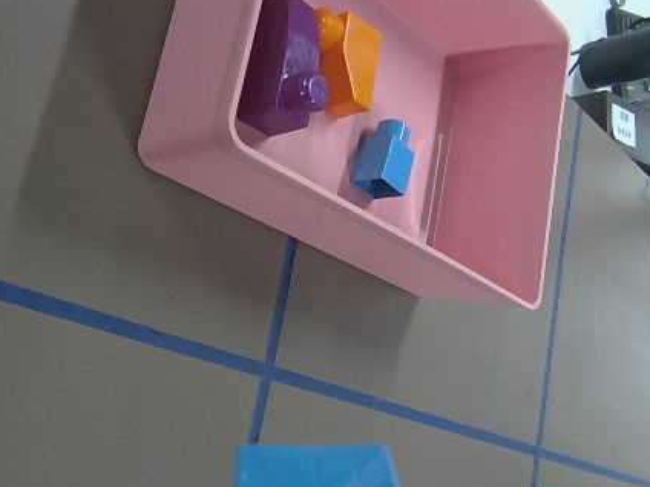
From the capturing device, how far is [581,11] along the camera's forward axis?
1.145 meters

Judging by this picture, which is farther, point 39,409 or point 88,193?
point 88,193

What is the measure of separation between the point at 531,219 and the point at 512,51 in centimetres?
16.0

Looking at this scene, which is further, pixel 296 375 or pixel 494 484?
pixel 494 484

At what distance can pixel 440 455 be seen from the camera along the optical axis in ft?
2.073

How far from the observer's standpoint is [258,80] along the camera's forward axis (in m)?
0.473

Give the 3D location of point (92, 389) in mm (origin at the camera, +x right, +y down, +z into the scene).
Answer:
(-131, 83, 390)

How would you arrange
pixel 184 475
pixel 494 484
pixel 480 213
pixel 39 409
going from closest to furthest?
1. pixel 39 409
2. pixel 184 475
3. pixel 480 213
4. pixel 494 484

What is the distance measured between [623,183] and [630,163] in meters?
0.038

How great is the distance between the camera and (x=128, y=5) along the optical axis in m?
0.423

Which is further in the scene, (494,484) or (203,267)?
(494,484)

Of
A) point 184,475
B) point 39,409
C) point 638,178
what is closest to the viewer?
point 39,409

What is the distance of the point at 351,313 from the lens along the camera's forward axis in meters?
0.556

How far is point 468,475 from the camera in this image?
2.166 feet

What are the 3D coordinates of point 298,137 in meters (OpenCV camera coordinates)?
(-0.020, -0.078, 0.523)

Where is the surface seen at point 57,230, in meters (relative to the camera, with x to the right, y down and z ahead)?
(-0.146, -0.007, 0.381)

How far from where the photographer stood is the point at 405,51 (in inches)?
24.61

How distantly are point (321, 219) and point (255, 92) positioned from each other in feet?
0.325

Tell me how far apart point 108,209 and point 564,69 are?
0.406 metres

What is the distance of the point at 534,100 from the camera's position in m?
0.625

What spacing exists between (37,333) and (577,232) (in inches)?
25.76

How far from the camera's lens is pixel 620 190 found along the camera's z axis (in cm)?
94.4

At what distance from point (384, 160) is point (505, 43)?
18.1cm
